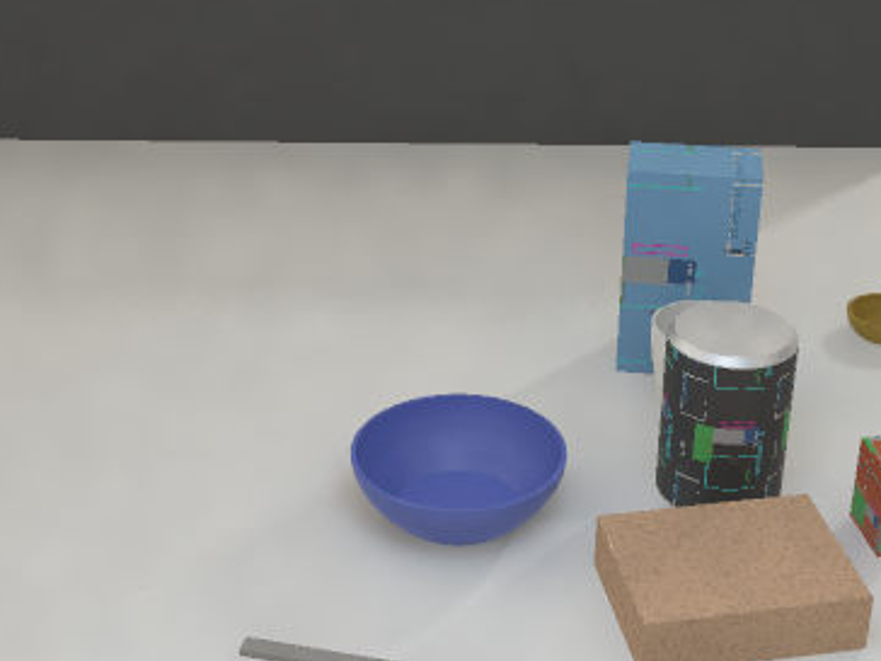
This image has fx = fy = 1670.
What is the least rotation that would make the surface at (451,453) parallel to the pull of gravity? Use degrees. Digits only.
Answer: 43
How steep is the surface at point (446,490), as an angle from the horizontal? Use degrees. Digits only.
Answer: 0
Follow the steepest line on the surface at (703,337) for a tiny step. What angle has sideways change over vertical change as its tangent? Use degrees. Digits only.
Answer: 88
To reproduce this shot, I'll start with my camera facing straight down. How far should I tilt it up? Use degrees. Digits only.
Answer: 61
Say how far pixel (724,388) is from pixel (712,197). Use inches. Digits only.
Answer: 6.8
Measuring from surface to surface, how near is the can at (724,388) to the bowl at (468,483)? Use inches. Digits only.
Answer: 2.2
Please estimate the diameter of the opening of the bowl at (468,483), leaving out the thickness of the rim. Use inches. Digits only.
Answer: 4.6
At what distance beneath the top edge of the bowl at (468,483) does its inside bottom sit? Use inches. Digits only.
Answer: 1.5
